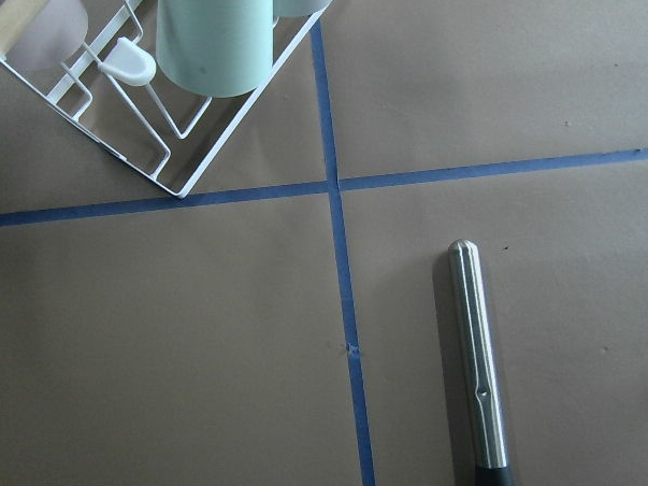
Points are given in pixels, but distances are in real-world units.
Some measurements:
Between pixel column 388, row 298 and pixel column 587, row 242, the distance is 17.5 cm.
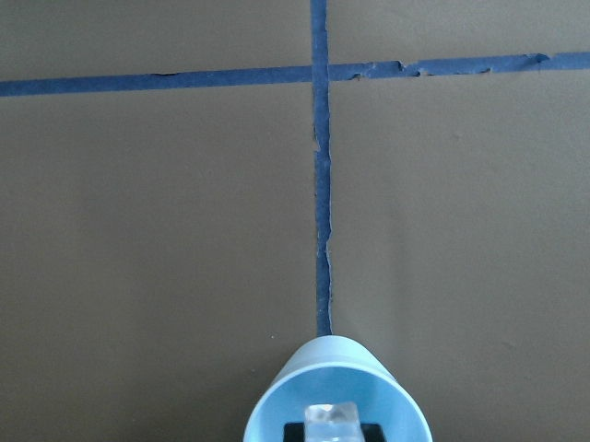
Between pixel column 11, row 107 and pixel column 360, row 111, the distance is 22.2 cm.
